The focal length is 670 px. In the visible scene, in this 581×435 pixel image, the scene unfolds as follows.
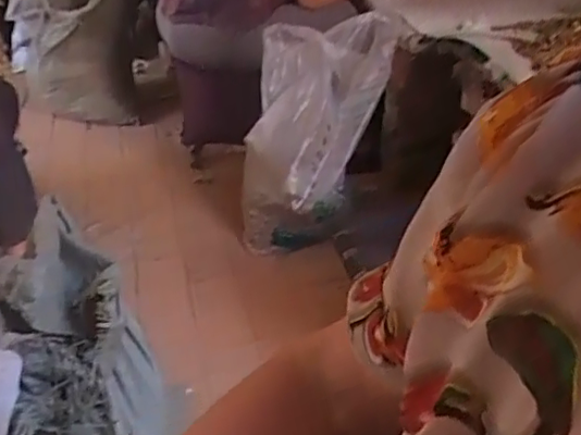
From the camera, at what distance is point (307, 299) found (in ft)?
5.21

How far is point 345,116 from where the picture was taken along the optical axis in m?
1.64

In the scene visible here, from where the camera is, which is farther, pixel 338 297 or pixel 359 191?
pixel 359 191

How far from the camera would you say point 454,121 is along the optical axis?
1.65 meters

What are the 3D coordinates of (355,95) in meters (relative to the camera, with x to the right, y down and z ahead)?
(0.159, -0.300, 1.631)

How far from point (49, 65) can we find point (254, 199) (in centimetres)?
111.4

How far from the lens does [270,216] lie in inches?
65.01

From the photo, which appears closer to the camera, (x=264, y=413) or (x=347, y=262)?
(x=264, y=413)

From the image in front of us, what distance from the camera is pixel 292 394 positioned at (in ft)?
1.26

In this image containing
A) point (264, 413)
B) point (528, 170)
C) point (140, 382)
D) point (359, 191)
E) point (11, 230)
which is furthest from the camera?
point (359, 191)

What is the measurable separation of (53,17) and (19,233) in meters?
1.22

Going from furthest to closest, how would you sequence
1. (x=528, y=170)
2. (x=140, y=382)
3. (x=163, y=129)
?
1. (x=163, y=129)
2. (x=140, y=382)
3. (x=528, y=170)

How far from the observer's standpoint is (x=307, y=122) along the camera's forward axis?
5.233 feet

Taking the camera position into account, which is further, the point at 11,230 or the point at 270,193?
the point at 270,193

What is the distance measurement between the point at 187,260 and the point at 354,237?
65.7 cm

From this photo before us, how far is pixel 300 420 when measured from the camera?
37.5 cm

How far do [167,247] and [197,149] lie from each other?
47.5 cm

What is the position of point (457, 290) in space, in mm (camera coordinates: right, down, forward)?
(68, 30, 270)

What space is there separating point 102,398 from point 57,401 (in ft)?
0.19

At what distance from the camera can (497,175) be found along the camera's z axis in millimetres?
265

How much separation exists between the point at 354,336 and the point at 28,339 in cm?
49.3

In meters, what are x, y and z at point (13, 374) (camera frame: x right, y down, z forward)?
(-0.246, 0.140, 0.593)

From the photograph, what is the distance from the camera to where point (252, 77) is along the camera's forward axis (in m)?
2.11
